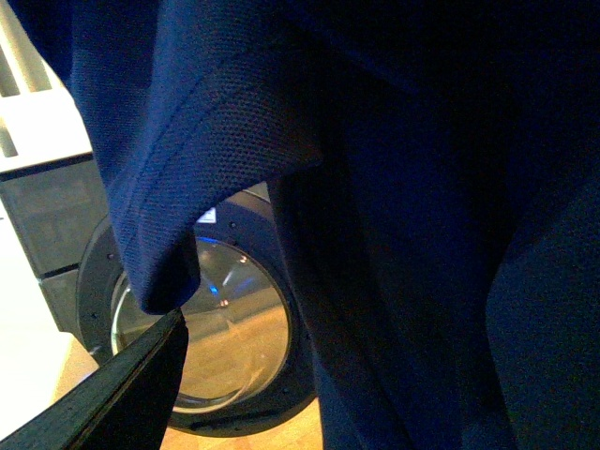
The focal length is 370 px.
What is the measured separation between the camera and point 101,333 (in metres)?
0.536

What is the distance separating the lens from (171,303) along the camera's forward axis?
9.4cm

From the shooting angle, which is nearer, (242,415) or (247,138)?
(247,138)

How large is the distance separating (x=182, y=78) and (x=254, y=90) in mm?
14

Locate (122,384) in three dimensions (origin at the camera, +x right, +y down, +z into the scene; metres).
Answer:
(-0.034, 0.029, 0.070)

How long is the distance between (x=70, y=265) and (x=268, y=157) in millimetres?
604

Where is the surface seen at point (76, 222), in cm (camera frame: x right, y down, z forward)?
(-32.3, -1.0, 53.4)

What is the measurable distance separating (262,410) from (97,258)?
1.223 feet

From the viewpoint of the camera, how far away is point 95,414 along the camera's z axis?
0.063 m

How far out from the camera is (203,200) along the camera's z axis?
0.210 feet

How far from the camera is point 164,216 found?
7.0 centimetres

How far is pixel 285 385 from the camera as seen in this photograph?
62.1 cm

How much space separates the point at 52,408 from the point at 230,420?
2.174 ft

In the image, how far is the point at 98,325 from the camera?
21.02 inches

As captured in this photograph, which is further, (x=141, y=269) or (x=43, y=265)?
(x=43, y=265)

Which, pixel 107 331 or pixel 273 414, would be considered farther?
pixel 273 414

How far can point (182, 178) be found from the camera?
0.066 m
